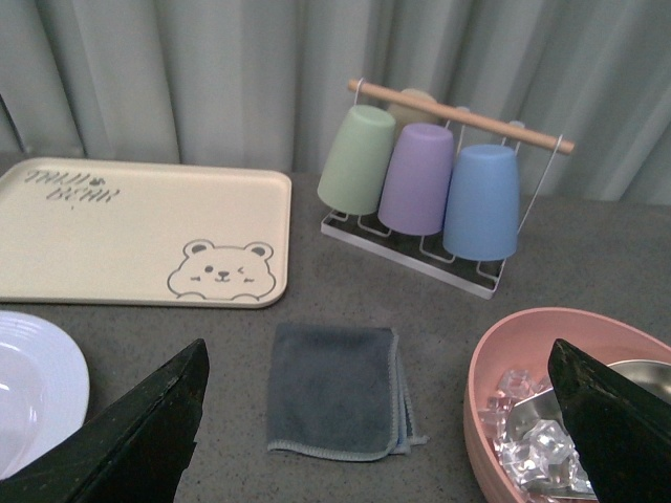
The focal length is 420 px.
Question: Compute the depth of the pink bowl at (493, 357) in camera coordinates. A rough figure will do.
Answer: Estimated at 34 cm.

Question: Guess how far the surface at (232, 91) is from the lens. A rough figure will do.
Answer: I'd say 58 cm.

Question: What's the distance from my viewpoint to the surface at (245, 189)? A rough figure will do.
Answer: Estimated at 62 cm.

